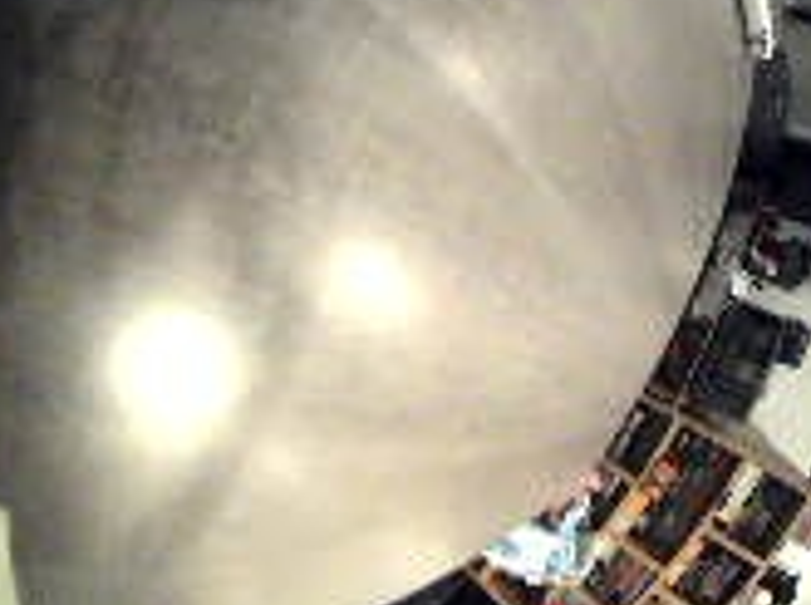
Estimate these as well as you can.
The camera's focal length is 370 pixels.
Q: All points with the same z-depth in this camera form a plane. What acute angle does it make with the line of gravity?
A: About 46 degrees
